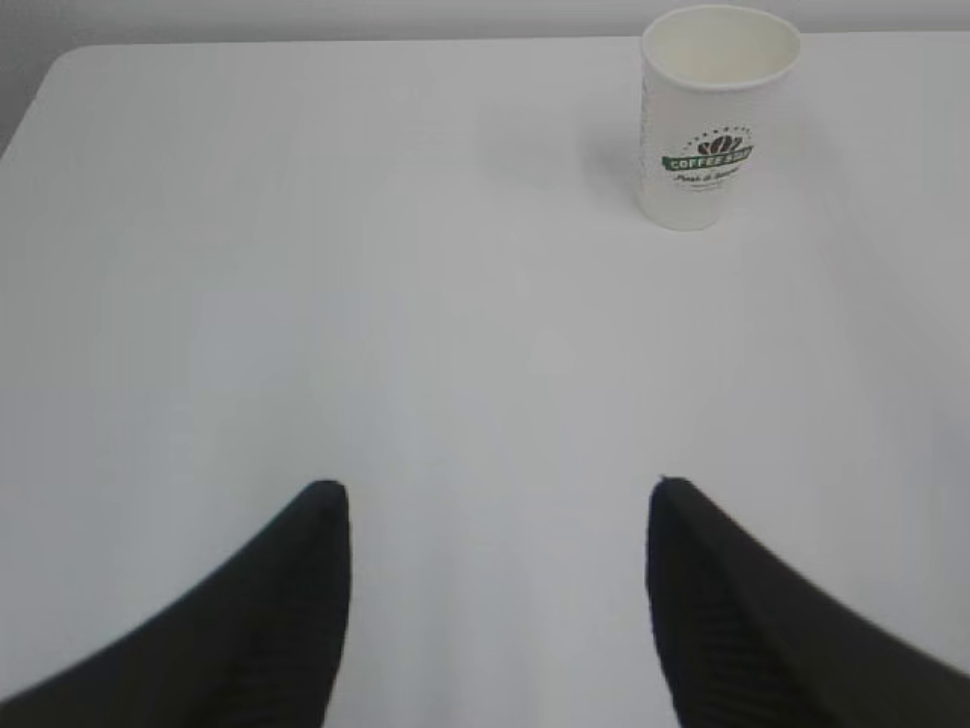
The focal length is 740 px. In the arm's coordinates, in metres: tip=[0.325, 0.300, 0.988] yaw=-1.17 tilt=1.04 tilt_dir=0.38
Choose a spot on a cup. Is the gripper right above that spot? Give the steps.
Cup: pixel (717, 114)
Where the gripper would land: below the picture
Offset right in the picture ≈ 0.128 m
Offset up in the picture ≈ 0.308 m
Picture right, in the arm's axes = (cos(yaw), sin(yaw)) = (cos(-1.17), sin(-1.17)) = (0.390, -0.921)
Picture up, in the arm's axes = (-sin(yaw), cos(yaw)) = (0.921, 0.390)
Move = offset right · picture right + offset up · picture up = 0.128 · (0.390, -0.921) + 0.308 · (0.921, 0.390) = (0.334, 0.002) m
New position = tip + move = (0.325, 0.300) + (0.334, 0.002) = (0.659, 0.302) m
Length of the move = √(0.334² + 0.002²) = 0.334 m
Lined up (within 0.02 m)? 0.334 ≥ 0.02, so no
